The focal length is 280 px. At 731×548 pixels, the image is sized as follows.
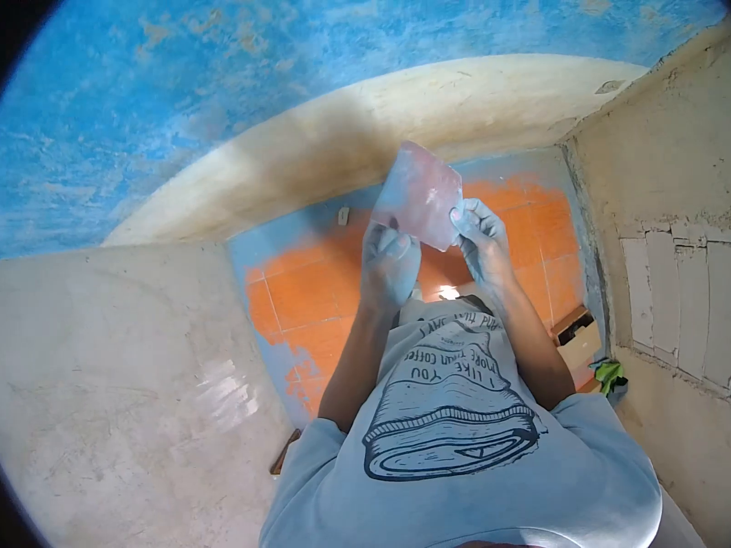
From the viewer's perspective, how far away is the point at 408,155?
0.29 meters

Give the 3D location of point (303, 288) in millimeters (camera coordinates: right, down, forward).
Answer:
(-370, 84, 1649)

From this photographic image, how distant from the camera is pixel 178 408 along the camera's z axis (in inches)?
37.22

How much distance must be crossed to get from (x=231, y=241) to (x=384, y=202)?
61.51 inches

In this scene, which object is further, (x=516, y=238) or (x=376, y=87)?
(x=516, y=238)

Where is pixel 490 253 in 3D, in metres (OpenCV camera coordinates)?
(0.156, -0.027, 0.328)

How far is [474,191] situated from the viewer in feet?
4.75

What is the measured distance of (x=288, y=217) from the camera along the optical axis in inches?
61.43

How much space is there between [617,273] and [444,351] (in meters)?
1.49

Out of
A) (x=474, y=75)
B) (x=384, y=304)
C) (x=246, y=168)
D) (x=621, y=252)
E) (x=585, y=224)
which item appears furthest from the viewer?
(x=585, y=224)

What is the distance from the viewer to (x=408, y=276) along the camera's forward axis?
0.35 metres

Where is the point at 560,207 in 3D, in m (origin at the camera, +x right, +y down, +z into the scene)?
(1.122, -0.403, 1.313)

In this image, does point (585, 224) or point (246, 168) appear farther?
point (585, 224)

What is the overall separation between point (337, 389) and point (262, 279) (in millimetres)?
1384

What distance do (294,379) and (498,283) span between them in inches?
64.37

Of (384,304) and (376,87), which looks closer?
(384,304)

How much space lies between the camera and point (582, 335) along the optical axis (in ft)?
4.03

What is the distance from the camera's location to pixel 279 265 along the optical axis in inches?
63.87

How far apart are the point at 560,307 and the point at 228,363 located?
76.32 inches

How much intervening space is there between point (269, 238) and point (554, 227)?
1680 millimetres

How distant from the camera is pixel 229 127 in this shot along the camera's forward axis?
531mm

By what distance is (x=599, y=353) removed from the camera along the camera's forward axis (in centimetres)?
135.3

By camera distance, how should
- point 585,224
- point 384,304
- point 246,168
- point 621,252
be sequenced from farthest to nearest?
point 585,224 > point 621,252 > point 246,168 > point 384,304
